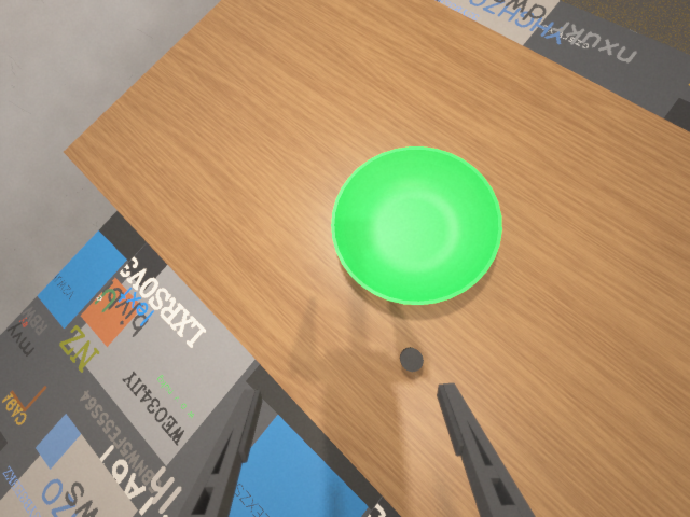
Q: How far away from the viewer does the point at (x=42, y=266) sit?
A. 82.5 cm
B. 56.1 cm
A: B
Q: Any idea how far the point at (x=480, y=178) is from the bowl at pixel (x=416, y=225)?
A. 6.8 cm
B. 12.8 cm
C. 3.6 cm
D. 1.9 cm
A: A
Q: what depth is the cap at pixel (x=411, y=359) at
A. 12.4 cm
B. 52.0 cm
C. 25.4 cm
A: C
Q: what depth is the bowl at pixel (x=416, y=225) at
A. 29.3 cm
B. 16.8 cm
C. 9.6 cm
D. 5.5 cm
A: A
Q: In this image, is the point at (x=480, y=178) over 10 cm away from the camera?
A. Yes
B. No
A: A
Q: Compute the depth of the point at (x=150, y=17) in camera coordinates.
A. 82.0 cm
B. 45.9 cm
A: B
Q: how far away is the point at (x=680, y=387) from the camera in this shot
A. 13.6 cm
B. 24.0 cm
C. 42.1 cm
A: B
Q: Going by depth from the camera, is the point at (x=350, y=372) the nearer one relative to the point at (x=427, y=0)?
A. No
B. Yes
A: B
